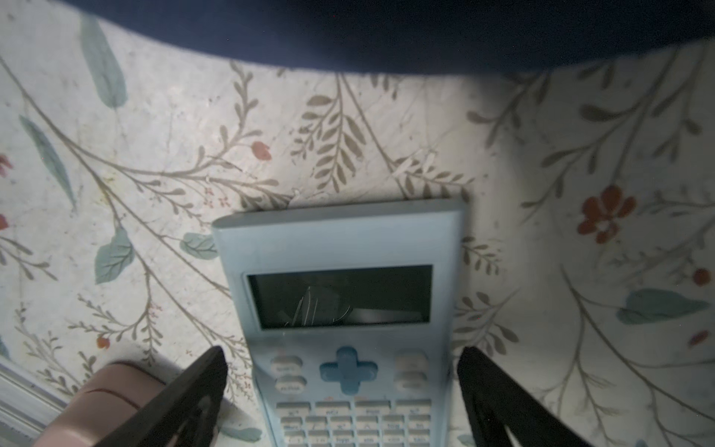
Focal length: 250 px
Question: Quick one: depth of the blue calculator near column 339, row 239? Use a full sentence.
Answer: The z-distance from the camera to the blue calculator near column 339, row 239 is 0.077 metres.

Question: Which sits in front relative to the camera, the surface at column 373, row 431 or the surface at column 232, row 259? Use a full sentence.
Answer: In the comparison between the surface at column 373, row 431 and the surface at column 232, row 259, the closer to the camera is the surface at column 232, row 259.

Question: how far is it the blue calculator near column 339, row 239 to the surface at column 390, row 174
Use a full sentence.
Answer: The vector from the blue calculator near column 339, row 239 to the surface at column 390, row 174 has a length of 0.027 metres.

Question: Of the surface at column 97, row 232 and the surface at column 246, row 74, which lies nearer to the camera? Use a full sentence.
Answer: Weighing the surface at column 97, row 232 against the surface at column 246, row 74 for camera distance, the nearer is the surface at column 246, row 74.

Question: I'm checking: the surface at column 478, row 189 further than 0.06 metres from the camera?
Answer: Yes.

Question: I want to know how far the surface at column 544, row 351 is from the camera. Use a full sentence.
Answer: Along the camera's viewing axis, the surface at column 544, row 351 is 0.109 metres out.

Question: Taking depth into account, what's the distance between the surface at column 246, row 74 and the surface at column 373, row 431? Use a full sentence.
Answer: From the surface at column 246, row 74 to the surface at column 373, row 431 it is 0.139 metres.

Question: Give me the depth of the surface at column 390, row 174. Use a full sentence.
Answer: Along the camera's viewing axis, the surface at column 390, row 174 is 0.084 metres out.

